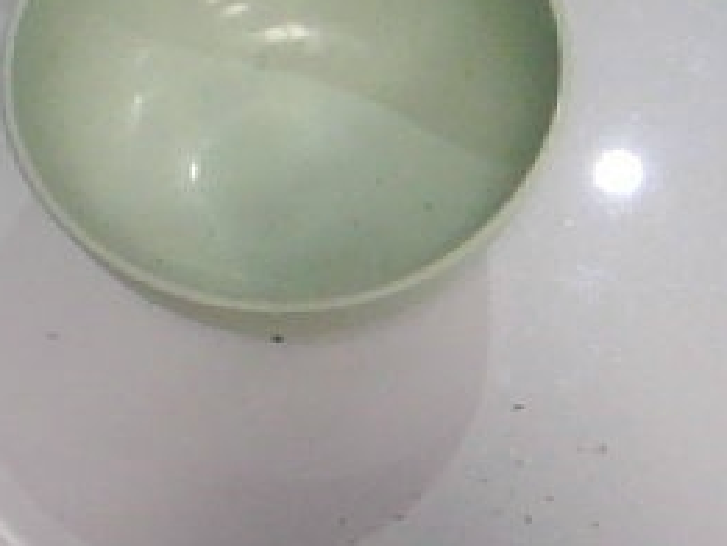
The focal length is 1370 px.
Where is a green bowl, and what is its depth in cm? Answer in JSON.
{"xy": [285, 51], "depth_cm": 37.6}
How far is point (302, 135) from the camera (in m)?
0.374
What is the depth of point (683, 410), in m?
0.355
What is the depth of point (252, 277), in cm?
36.2
